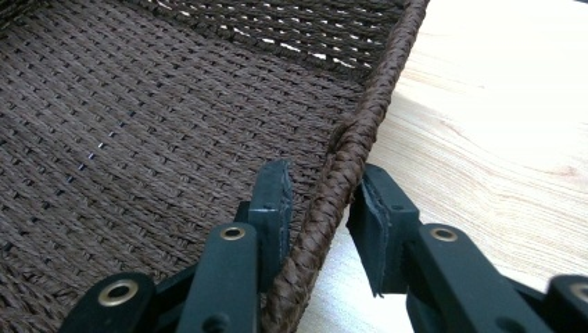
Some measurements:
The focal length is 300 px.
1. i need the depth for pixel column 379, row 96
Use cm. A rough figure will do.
11 centimeters.
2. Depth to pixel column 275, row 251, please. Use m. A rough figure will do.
0.08 meters.
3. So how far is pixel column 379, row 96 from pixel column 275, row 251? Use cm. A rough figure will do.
7 centimeters.
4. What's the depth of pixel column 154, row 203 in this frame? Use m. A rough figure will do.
0.20 meters.
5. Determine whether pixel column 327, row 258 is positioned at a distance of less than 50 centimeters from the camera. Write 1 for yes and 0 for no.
1
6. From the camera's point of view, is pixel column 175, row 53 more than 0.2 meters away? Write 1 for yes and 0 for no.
1
